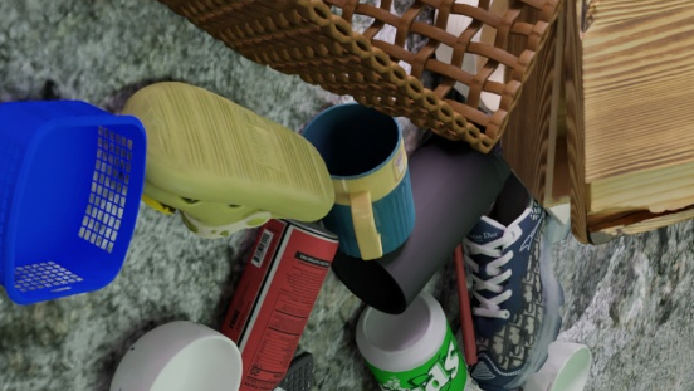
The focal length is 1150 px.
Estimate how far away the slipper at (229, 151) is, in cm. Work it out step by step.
Opposite edges: (123, 107), (332, 206)
Physical size parallel to the image plane: about 16.2 cm
Size in pixels = sqrt((332 - 123)^2 + (206 - 107)^2) = 231 px
Depth = focal length * physical size / size in pixels = 1150 * 16.2 / 231 = 80.6 cm
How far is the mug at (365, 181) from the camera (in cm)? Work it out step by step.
Opposite edges: (341, 104), (378, 258)
Physical size parallel to the image plane: about 12.9 cm
Size in pixels = sqrt((378 - 341)^2 + (258 - 104)^2) = 158 px
Depth = focal length * physical size / size in pixels = 1150 * 12.9 / 158 = 93.9 cm
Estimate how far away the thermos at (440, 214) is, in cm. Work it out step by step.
Opposite edges: (497, 148), (364, 304)
Physical size parallel to the image plane: about 18.8 cm
Size in pixels = sqrt((497 - 364)^2 + (304 - 148)^2) = 205 px
Depth = focal length * physical size / size in pixels = 1150 * 18.8 / 205 = 105.5 cm
